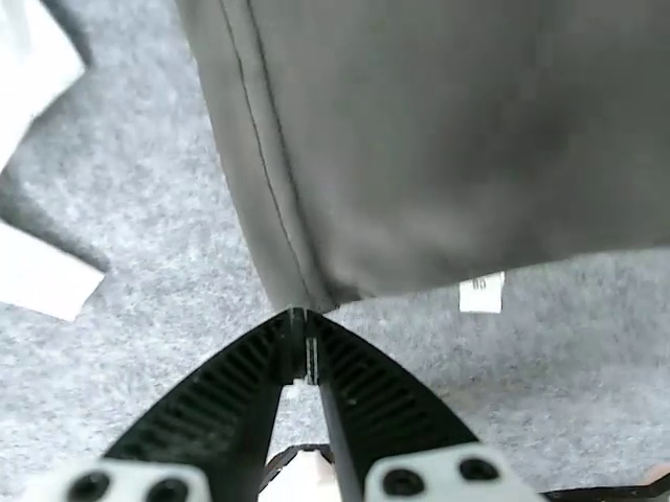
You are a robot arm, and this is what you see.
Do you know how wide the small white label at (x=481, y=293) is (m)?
0.017 meters
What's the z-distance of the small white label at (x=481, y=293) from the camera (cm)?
Roughly 18.7 centimeters.
